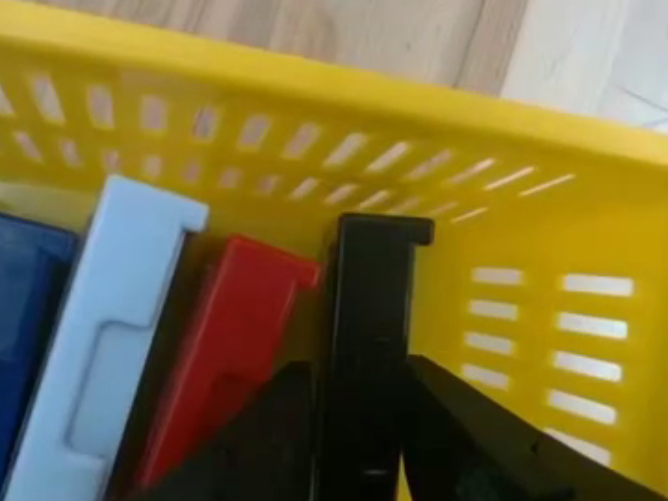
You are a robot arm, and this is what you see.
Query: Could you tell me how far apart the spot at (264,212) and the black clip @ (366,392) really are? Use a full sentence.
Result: Going straight from the spot at (264,212) to the black clip @ (366,392) covers 1.8 inches.
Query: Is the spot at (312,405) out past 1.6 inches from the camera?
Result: Yep.
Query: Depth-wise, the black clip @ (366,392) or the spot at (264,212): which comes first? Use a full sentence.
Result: From the camera's viewpoint, the closer of the black clip @ (366,392) and the spot at (264,212) is the black clip @ (366,392).
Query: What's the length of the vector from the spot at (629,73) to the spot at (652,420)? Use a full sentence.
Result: A straight line from the spot at (629,73) to the spot at (652,420) would be 3.8 inches long.
